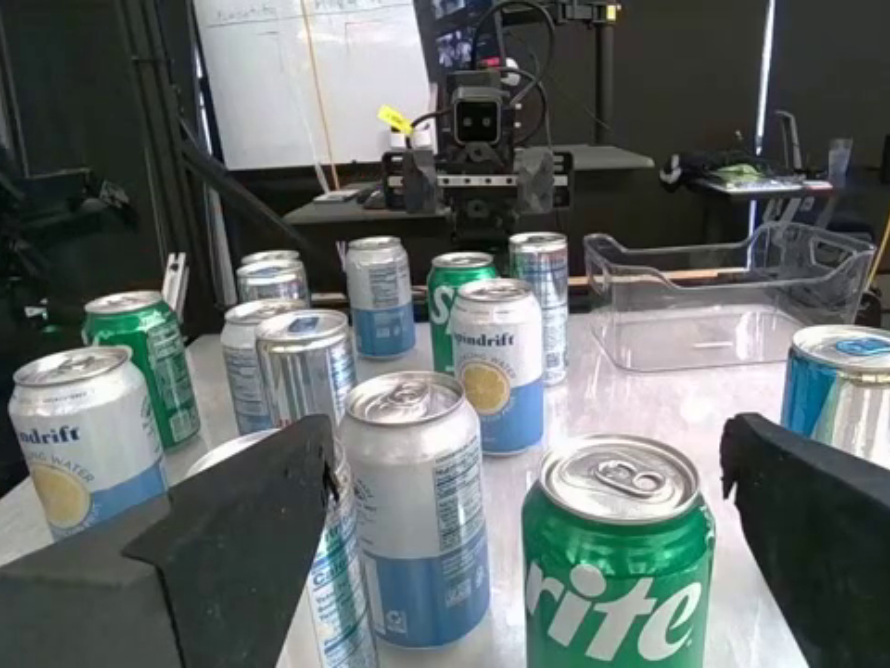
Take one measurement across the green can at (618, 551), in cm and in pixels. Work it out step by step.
Physical size ≈ 6.0 cm
Edges: (525, 551), (712, 551)
Apparent size = 712 - 525 = 187 px
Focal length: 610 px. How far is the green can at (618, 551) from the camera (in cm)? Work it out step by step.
Depth = focal length × physical size / apparent size = 610 × 6.0 / 187 = 19.6 cm
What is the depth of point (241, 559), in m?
0.074
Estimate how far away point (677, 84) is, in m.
3.157
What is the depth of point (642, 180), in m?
1.297
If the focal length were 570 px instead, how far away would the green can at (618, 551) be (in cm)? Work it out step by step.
Depth = focal length × physical size / apparent size = 570 × 6.0 / 187 = 18.3 cm
